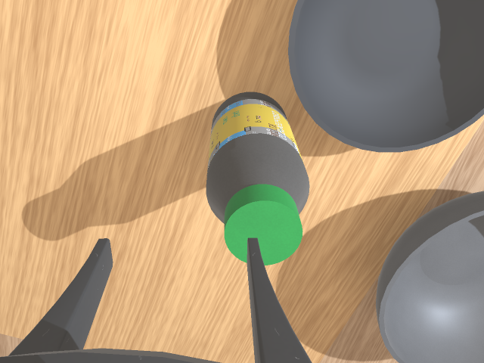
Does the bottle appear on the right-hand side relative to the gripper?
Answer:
yes
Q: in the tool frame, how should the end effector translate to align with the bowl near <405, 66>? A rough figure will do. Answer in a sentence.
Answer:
Shift it 11 cm to the right and 1 cm up.
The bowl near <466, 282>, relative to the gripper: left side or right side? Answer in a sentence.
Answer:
That's right.
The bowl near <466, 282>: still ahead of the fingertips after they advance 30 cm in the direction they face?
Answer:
no
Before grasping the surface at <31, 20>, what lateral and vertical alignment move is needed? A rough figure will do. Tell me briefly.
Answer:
About 10 cm to the left and 3 cm up.
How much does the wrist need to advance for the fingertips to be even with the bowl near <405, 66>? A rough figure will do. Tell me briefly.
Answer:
About 17 cm.
